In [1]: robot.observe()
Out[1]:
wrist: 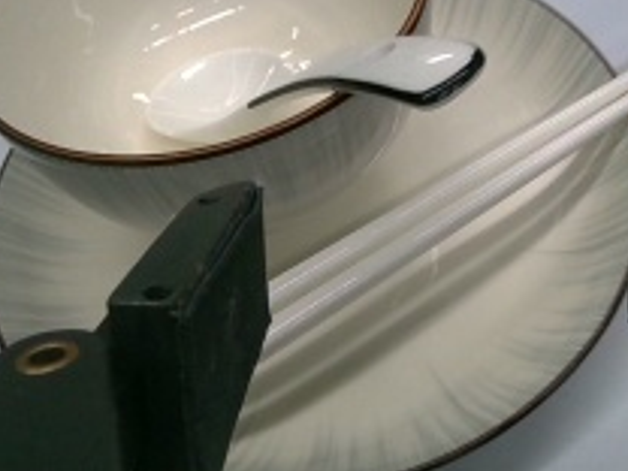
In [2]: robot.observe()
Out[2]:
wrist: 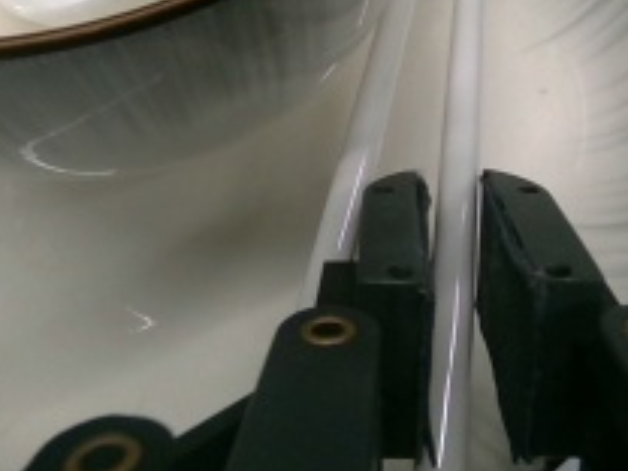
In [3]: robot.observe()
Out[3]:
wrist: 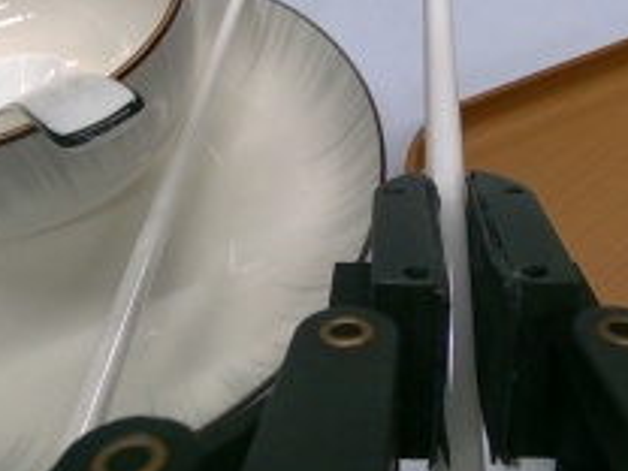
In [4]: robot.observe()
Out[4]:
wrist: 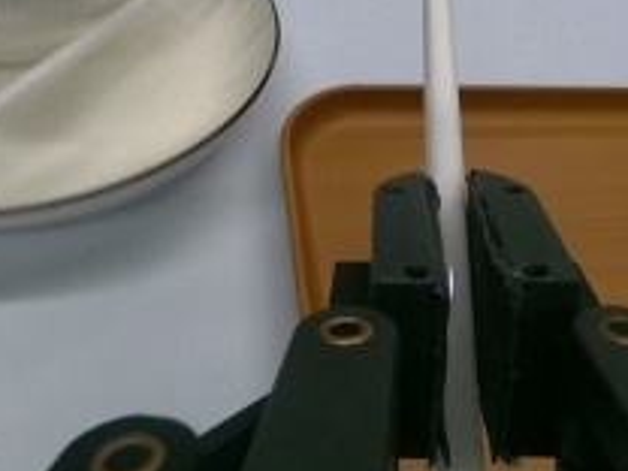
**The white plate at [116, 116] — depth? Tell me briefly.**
0.237 m or so.

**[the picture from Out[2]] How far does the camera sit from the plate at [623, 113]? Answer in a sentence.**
Its depth is about 0.125 m.

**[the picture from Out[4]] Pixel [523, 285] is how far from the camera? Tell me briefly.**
0.074 m, roughly.

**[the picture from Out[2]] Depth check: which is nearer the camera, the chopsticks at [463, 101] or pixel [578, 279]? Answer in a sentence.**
The closer one is pixel [578, 279].

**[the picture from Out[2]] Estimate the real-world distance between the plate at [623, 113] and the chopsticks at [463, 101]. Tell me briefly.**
Around 0.037 m.

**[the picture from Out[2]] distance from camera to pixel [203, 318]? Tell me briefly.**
Roughly 0.127 m.

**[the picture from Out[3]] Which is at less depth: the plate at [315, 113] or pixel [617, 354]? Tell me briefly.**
Going with pixel [617, 354].

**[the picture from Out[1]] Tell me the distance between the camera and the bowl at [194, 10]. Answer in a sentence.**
That's 0.201 m.

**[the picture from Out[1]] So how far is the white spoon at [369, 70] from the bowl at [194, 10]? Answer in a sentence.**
The distance is about 0.103 m.

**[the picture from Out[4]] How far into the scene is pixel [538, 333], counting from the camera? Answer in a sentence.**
It's 0.075 m away.

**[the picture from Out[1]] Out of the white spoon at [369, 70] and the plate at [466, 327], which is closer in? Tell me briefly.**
Should be the white spoon.

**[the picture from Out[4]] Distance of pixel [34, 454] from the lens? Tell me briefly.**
Depth: 0.173 m.

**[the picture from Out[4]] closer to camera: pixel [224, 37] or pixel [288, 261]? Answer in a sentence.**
Pretty sure it's pixel [288, 261].

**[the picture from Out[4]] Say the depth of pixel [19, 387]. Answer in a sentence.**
Pixel [19, 387] sits about 0.182 m away.

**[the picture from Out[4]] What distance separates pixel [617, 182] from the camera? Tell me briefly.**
0.248 m.

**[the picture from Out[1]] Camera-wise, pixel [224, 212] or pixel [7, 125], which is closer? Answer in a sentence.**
Pixel [224, 212] is nearer.

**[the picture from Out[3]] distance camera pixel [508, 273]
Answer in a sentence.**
The camera is 0.078 m from pixel [508, 273].

